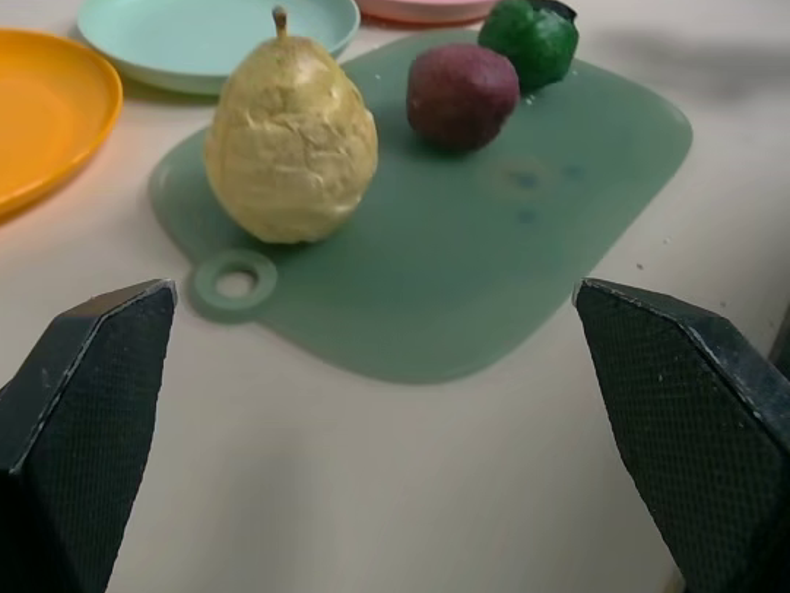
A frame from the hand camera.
Question: To pick up the pale yellow pear, how wide is it across?
Answer: 6.7 cm

